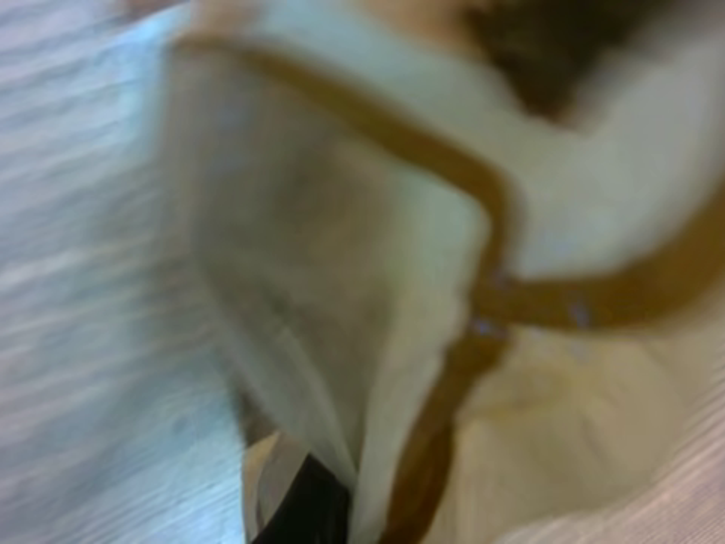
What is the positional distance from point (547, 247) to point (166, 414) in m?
0.19

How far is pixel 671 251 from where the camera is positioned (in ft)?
0.90

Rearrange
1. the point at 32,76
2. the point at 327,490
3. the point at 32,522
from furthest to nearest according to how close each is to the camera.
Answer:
the point at 32,522, the point at 32,76, the point at 327,490

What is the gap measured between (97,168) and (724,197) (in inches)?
12.68

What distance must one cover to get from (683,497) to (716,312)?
120mm

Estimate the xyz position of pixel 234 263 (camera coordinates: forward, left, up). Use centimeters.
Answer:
(18.8, 4.8, 0.3)

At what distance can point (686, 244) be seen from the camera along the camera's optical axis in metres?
0.28

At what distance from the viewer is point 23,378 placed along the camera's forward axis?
6.74 inches

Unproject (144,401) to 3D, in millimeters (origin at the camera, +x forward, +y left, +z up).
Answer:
(186, 81, -48)

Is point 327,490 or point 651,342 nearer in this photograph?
point 327,490

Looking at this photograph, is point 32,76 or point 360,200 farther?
point 360,200

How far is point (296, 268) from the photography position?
0.20 metres

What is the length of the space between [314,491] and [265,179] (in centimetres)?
14.1

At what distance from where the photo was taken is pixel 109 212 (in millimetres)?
171

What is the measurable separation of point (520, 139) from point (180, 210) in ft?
0.50

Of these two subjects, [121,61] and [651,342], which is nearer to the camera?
[121,61]

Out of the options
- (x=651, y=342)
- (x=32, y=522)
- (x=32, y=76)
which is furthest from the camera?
(x=651, y=342)

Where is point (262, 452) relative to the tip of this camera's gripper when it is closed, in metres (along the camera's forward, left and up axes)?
(0.109, 0.045, -0.040)

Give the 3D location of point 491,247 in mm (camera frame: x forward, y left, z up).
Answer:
(236, -63, 12)

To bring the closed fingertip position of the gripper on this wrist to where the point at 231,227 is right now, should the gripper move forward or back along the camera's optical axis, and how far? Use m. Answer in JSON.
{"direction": "forward", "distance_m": 0.090}

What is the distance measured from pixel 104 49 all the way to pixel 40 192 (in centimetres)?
5.2

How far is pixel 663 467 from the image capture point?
0.29 metres

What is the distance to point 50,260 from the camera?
0.549 feet

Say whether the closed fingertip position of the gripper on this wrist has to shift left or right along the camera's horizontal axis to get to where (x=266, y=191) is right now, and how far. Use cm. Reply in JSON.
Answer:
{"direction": "left", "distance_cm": 4.0}

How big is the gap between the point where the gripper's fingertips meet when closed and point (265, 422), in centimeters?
11.9

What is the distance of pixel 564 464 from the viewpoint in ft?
0.88

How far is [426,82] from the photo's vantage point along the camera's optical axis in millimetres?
204
